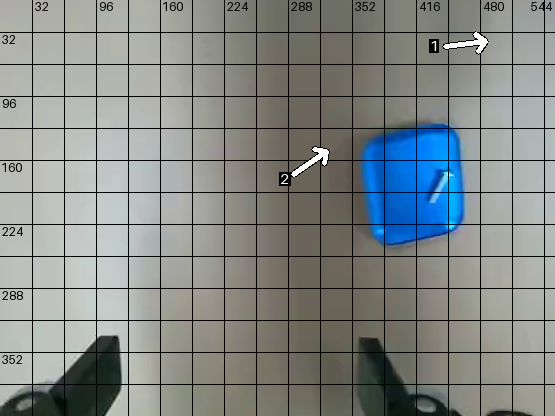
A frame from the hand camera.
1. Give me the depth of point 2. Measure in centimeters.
38.3 centimetres
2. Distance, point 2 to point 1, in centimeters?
16.5 centimetres
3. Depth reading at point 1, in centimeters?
35.6 centimetres
